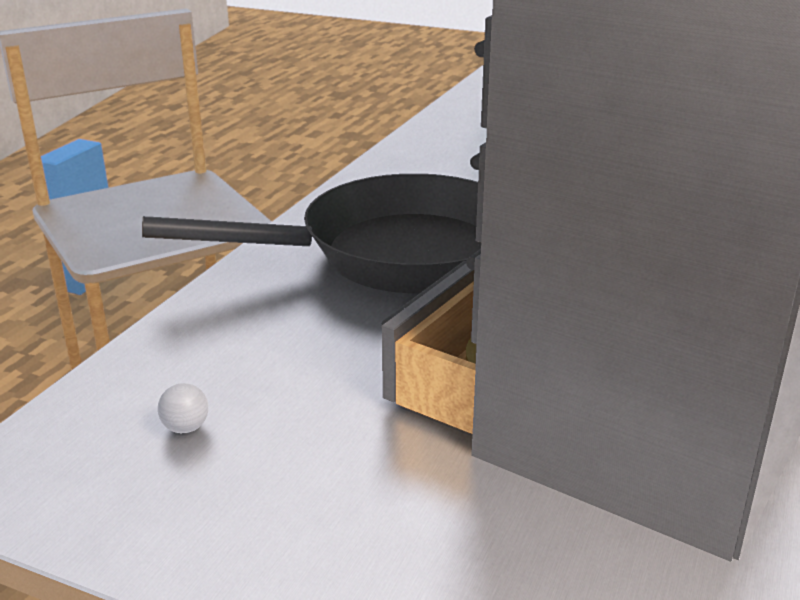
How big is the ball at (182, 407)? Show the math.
Actual size ~ 3.8 cm
Edges: (160, 419), (205, 397)
Size in the image = sqrt((205 - 160)**2 + (419 - 397)**2) = 50 px
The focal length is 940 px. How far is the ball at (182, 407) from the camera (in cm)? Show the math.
Distance from the camera = focal length * actual size / size in the image = 940 * 3.8 / 50 = 71.4 cm
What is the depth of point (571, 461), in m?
0.675
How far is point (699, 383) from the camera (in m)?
0.589
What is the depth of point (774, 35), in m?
0.481
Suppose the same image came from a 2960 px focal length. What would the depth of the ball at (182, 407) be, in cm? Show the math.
Distance from the camera = focal length * actual size / size in the image = 2960 * 3.8 / 50 = 225.0 cm
